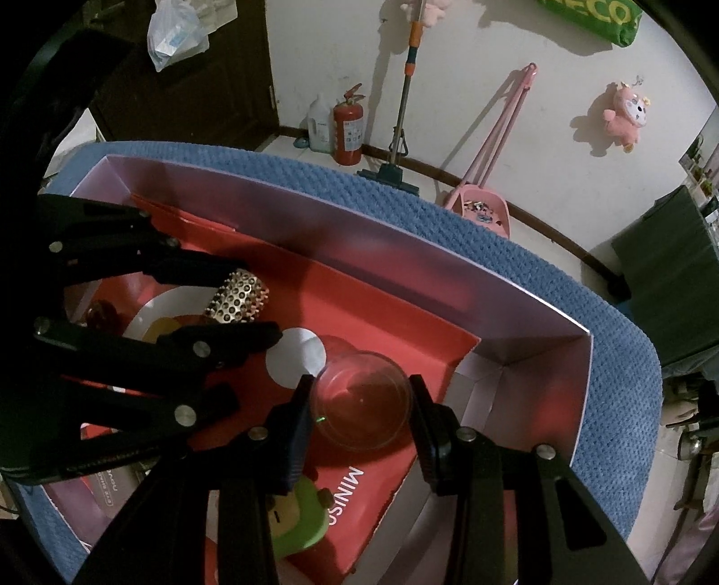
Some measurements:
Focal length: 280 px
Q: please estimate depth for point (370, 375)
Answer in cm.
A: 10.3
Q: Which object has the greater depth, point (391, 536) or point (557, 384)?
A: point (391, 536)
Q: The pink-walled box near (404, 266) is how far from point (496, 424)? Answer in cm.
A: 9.1
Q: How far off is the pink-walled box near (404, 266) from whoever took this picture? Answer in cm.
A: 10.3
